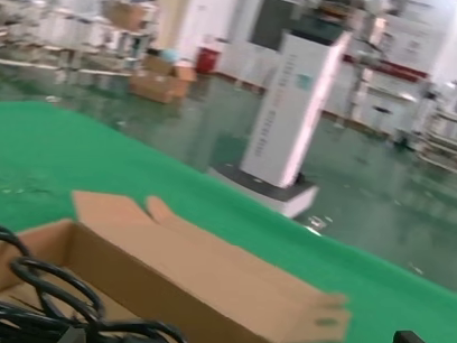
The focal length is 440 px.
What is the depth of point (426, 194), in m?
4.512
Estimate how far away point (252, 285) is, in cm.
50.0
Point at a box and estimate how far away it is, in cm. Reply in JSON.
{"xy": [128, 16], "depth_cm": 531.6}
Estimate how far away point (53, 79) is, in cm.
492.5
